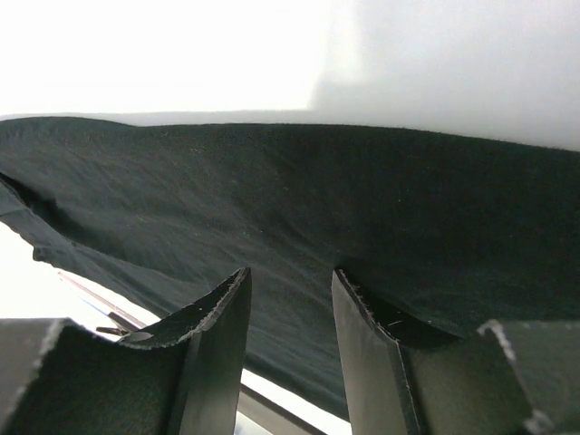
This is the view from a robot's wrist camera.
**Question:** Would you say the spot at (508, 205) is behind the spot at (256, 109), depth-wise, from the camera's view?
(A) No
(B) Yes
**Answer:** A

**Question:** If I'm looking through this camera, how far away is the spot at (104, 180)?
(A) 13.2 cm
(B) 23.6 cm
(C) 41.9 cm
**Answer:** B

**Question:** Is it the spot at (299, 103) or the spot at (549, 157) that's farther from the camera?
(A) the spot at (549, 157)
(B) the spot at (299, 103)
**Answer:** B

